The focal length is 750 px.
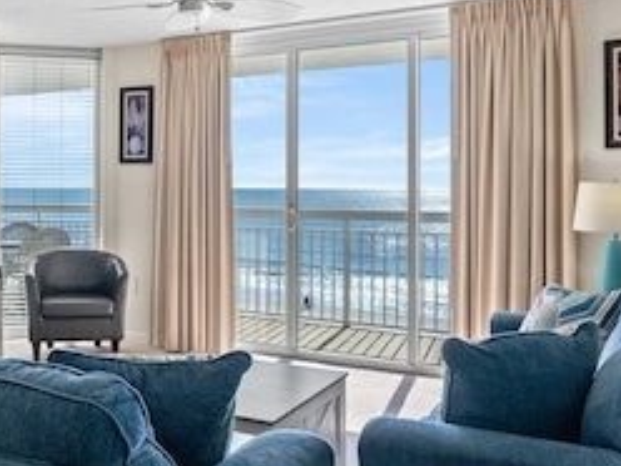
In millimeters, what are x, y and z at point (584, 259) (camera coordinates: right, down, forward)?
(1536, 128, 4699)

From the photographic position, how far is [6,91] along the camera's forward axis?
563cm

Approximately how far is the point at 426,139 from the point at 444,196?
0.40 m

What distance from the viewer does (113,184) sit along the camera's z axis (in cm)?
602

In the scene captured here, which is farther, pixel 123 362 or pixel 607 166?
pixel 607 166

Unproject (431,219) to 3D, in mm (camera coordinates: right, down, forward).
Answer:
(763, -108, 5161)

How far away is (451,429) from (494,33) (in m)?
3.23

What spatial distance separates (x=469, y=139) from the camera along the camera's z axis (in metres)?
4.86

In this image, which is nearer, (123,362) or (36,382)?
(36,382)

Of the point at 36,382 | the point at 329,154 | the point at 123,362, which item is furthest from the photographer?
the point at 329,154

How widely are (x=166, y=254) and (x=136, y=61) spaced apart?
156 cm

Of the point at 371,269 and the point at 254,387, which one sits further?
the point at 371,269

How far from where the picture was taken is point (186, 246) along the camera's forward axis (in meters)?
5.69

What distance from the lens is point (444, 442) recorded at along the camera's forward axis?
6.62ft

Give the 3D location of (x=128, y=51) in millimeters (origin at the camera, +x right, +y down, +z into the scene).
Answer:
(-1467, -1465, 5817)

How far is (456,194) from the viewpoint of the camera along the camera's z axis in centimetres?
492

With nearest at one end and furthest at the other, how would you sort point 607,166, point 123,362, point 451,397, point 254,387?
point 123,362 → point 451,397 → point 254,387 → point 607,166

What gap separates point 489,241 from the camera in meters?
4.82

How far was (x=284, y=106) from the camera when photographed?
5.53 meters

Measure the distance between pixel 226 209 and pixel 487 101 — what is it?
6.47 ft

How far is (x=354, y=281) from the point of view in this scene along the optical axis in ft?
18.4

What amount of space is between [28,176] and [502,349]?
15.3ft

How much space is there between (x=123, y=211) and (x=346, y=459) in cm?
323
